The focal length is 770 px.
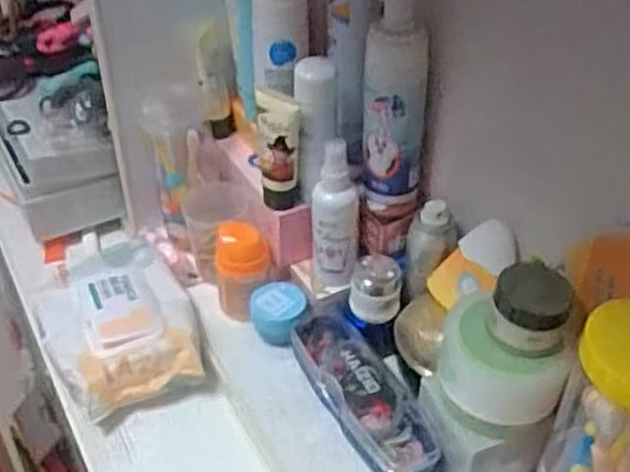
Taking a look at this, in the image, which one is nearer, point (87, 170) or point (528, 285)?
point (528, 285)

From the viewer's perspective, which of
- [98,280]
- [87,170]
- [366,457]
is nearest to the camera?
[366,457]

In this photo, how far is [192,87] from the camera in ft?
2.390

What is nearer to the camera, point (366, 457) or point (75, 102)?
point (366, 457)

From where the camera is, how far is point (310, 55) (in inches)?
24.43

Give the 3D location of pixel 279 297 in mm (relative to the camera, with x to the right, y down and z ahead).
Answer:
(-31, 54, 678)

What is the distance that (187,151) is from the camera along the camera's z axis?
2.433 feet

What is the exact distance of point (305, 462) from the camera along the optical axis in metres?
0.598

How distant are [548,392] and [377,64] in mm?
273

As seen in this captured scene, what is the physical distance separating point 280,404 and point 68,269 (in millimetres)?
239

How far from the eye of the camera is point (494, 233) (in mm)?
584

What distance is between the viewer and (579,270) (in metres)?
0.515

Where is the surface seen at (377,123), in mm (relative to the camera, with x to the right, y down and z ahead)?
(50, -89, 607)

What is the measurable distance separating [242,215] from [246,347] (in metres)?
0.119

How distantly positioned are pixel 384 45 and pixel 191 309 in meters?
0.286

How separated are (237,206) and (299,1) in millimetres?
197

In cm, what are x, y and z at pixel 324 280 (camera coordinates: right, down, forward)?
(0.9, 3.9, 67.6)

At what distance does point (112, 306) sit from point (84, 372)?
0.238ft

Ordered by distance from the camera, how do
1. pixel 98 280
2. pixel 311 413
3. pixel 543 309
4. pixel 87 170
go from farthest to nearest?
pixel 87 170
pixel 98 280
pixel 311 413
pixel 543 309

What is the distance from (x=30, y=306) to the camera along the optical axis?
0.717m

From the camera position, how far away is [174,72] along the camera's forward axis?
2.373 ft

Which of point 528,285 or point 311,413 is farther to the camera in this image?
point 311,413

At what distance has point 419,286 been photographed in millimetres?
626
